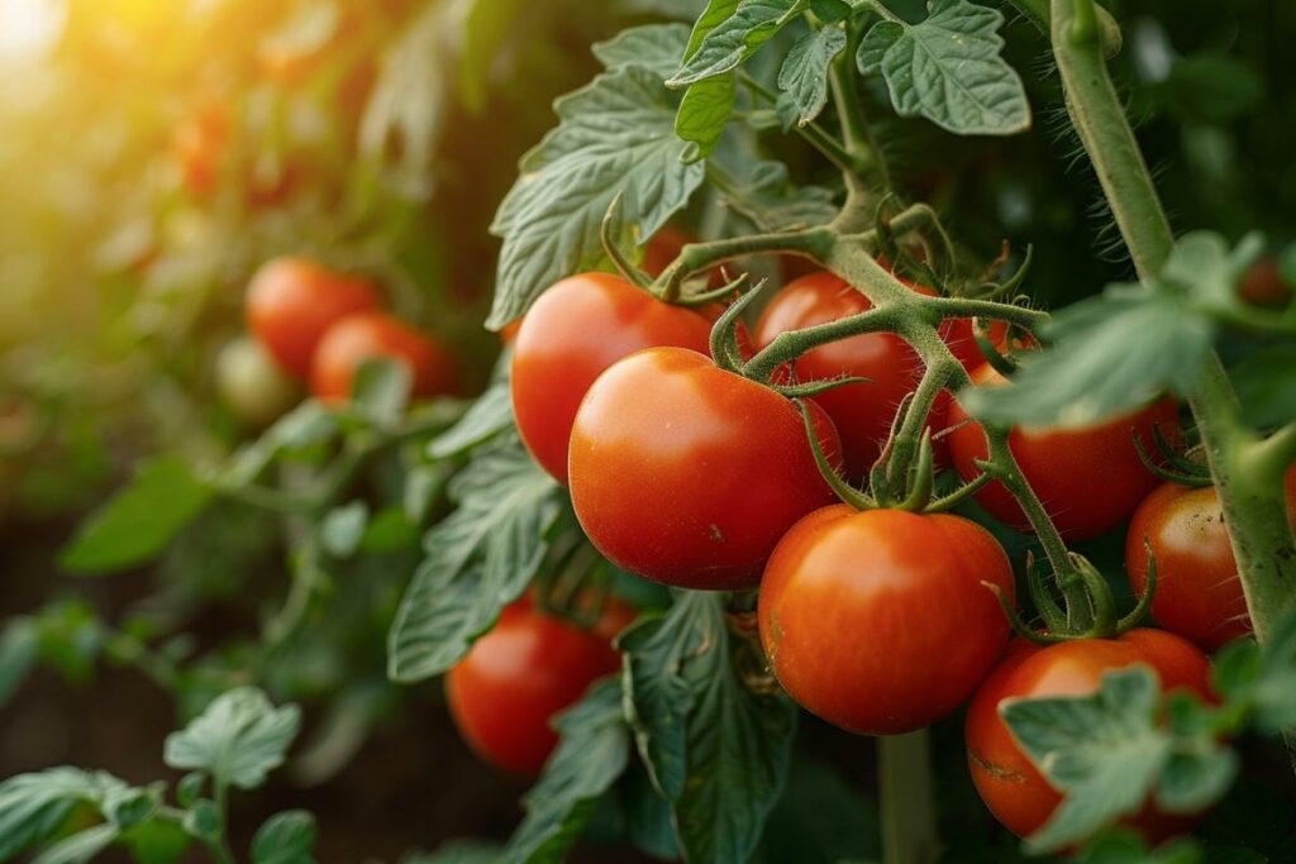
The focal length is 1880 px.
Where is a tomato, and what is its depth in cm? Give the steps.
Pixel: (692, 469)
Opposite edges: (573, 435), (827, 502)
Size in pixels = √((827 - 573)² + (502 - 435)²) = 263 px
Actual size ≈ 6.8 cm
Depth = focal length · actual size / size in pixels = 1880 · 6.8 / 263 = 48.6 cm
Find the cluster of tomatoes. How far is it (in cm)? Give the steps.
Pixel: (320, 340)
Opposite edges: (227, 345), (452, 354)
Size in pixels = √((452 - 227)² + (354 - 345)²) = 225 px
Actual size ≈ 10.8 cm
Depth = focal length · actual size / size in pixels = 1880 · 10.8 / 225 = 90.2 cm
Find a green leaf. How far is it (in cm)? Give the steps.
Pixel: (587, 182)
Opposite edges: (486, 323), (665, 90)
Size in pixels = √((665 - 486)² + (323 - 90)²) = 294 px
Actual size ≈ 8.6 cm
Depth = focal length · actual size / size in pixels = 1880 · 8.6 / 294 = 55.0 cm
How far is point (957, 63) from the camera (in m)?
0.475
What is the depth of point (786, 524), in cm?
49.6
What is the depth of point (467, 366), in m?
0.927
